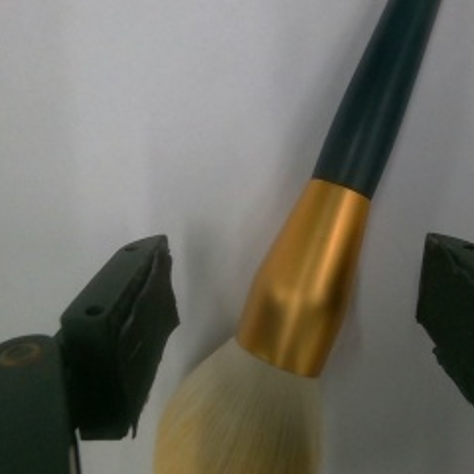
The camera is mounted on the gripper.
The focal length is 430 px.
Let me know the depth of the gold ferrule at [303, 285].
about 10.2 cm

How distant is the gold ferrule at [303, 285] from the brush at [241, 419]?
about 3.3 cm

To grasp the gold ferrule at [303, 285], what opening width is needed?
about 2.2 cm

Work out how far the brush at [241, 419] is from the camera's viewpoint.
about 9.5 cm

